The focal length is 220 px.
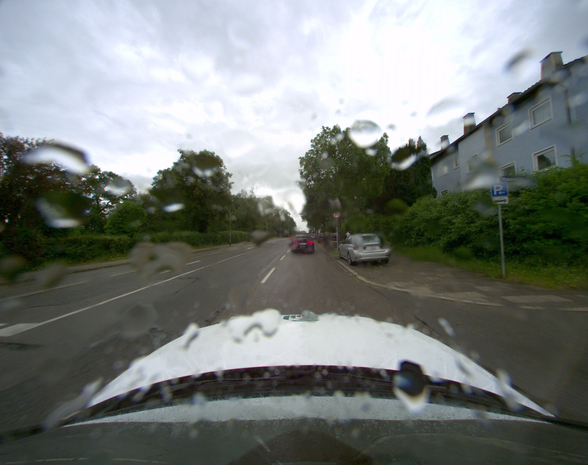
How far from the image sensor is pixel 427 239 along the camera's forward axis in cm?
1160

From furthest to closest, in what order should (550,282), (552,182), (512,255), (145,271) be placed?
1. (145,271)
2. (512,255)
3. (552,182)
4. (550,282)

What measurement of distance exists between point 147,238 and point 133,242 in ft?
5.01

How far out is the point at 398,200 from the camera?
20161mm

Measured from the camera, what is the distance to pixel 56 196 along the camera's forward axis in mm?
12467

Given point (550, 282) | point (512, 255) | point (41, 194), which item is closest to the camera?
point (550, 282)

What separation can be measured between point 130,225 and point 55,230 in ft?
16.3

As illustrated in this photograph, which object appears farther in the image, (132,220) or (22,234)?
(132,220)

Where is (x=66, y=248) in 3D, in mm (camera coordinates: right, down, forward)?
(-14046, 1024, 13351)

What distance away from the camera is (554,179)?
6521 mm

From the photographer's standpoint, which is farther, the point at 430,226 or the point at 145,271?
the point at 430,226

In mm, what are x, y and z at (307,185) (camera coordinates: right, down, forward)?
(745, -3444, 16788)

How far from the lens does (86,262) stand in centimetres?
1370

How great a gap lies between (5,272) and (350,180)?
18.2 metres

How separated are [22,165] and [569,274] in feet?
66.3

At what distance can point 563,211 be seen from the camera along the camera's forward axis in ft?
19.4

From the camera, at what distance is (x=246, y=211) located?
54766 millimetres

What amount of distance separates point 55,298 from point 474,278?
11439 millimetres

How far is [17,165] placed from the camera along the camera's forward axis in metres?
10.0

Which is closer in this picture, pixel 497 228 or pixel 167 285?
pixel 167 285

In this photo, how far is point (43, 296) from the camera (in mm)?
5874

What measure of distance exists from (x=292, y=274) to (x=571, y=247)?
317 inches

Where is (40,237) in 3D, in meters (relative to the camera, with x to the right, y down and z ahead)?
(-13.13, 0.33, 11.20)
